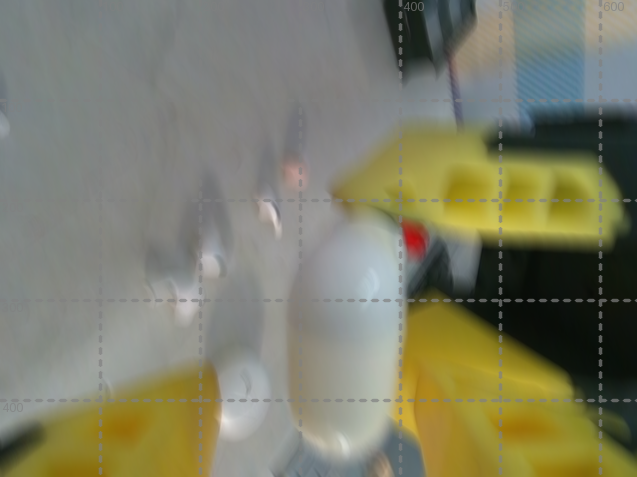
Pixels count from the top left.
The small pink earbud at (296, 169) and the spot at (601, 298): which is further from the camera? small pink earbud at (296, 169)
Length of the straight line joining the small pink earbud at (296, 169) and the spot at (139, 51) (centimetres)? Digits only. 13.2
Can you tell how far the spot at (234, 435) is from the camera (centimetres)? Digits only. 27.8
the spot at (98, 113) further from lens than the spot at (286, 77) no
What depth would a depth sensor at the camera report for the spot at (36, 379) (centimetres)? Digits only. 17.9
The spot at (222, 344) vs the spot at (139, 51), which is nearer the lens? spot at (139, 51)
